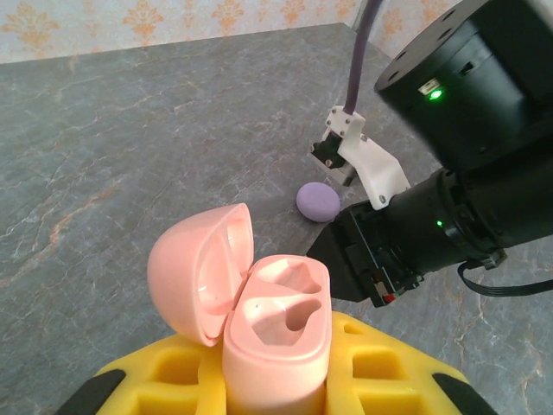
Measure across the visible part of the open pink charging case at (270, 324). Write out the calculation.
Real size ≈ 4.3 cm
Opposite edges: (184, 219), (321, 386)
Size in pixels = √((321 - 184)² + (386 - 219)²) = 216 px
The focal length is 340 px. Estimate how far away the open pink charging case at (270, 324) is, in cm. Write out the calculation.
Distance from the camera = focal length × real size / size in pixels = 340 × 4.3 / 216 = 6.8 cm
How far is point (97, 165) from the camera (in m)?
0.359
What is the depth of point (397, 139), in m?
0.511
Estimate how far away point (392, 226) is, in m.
0.220
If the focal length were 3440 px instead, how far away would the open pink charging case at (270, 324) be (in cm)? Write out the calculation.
Distance from the camera = focal length × real size / size in pixels = 3440 × 4.3 / 216 = 68.5 cm
